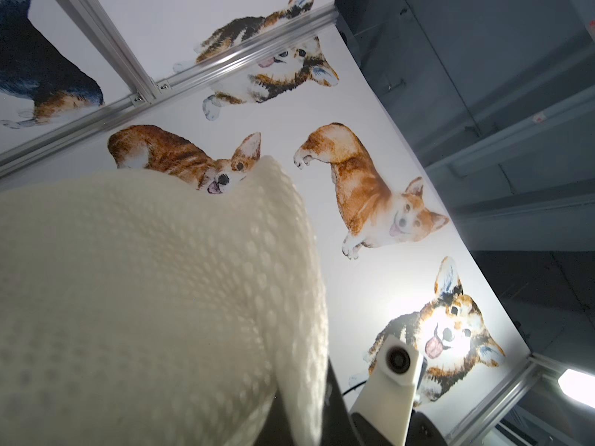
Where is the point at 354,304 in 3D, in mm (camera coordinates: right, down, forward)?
(145, 191, 622)

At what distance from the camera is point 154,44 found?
50.7 cm

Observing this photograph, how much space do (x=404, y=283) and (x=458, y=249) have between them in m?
0.186

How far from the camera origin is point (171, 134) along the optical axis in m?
0.619

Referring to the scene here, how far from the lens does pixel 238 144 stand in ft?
2.099

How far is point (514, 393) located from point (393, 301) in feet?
1.198

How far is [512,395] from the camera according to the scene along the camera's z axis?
1.974 feet

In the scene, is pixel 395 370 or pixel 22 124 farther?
pixel 22 124

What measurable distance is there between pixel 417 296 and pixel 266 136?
1.820 ft

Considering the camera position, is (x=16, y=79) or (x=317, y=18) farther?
(x=317, y=18)

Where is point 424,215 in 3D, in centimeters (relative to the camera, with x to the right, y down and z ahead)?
(35.3, -2.0, 67.6)

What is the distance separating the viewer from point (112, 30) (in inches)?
16.49

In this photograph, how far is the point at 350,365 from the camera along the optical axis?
23.57 inches

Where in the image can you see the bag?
(135, 308)

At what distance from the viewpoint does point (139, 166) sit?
1.976 feet

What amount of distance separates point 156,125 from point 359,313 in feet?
2.152

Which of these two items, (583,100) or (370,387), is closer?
(370,387)

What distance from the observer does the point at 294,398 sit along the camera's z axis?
0.066 meters
